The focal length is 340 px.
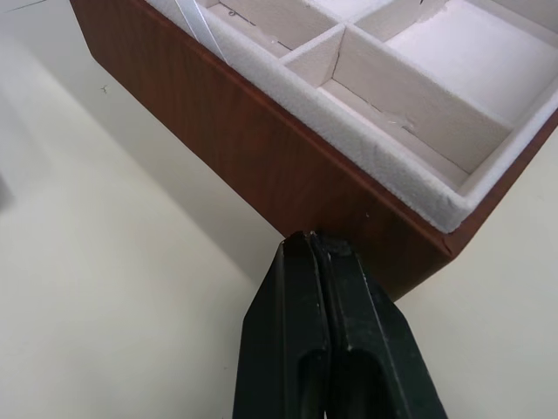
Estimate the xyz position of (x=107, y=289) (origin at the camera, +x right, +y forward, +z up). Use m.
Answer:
(-0.054, 0.108, -0.026)

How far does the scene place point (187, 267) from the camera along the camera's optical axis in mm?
114

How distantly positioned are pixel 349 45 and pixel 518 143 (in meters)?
0.085

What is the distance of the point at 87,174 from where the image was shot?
0.424 feet

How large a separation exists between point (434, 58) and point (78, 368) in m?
0.200

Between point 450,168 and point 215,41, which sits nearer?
point 215,41

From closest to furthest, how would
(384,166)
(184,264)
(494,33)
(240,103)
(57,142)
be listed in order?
(384,166) < (240,103) < (184,264) < (57,142) < (494,33)

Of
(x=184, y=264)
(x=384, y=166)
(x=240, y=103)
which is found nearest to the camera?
(x=384, y=166)

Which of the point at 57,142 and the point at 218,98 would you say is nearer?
the point at 218,98

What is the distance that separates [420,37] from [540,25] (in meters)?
0.080

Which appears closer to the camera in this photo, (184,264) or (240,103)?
(240,103)

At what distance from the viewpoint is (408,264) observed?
78mm

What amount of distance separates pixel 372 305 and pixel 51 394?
0.089 m

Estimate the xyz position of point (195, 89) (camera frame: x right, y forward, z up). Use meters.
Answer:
(-0.025, 0.105, 0.036)

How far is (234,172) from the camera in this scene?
4.69 inches

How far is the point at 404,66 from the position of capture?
0.130m

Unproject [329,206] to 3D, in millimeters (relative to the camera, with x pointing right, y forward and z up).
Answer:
(13, 88, 0)

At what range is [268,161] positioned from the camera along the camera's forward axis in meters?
0.097

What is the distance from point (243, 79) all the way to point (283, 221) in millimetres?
46

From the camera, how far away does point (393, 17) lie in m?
0.170

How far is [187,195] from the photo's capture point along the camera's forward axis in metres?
0.128

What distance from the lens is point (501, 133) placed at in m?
0.118
